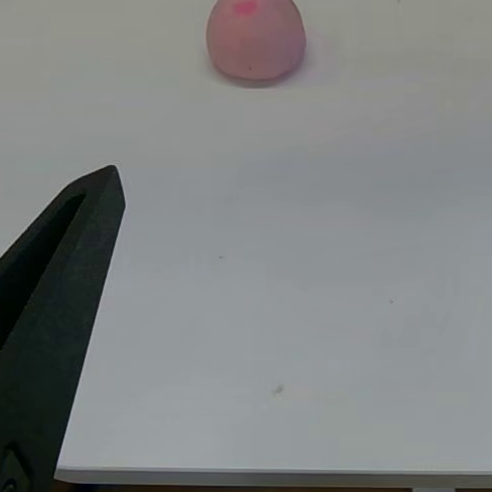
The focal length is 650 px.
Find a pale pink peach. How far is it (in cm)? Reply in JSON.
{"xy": [256, 39], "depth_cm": 38.4}
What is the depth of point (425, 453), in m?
0.252
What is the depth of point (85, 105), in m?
0.398
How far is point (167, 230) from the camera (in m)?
0.330
